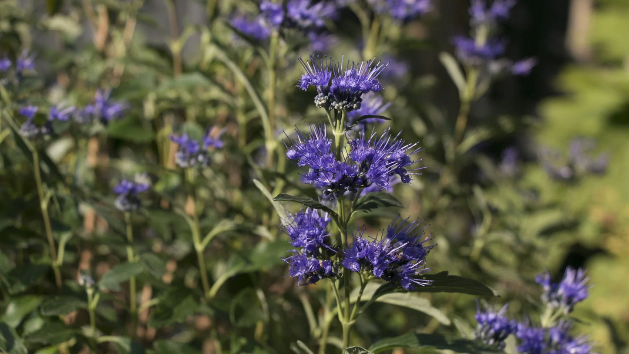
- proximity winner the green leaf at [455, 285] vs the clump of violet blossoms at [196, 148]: green leaf
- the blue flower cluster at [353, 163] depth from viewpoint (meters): 0.32
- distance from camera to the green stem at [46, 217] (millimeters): 404
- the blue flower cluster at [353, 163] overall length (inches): 2
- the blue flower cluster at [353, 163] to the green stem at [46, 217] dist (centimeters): 18
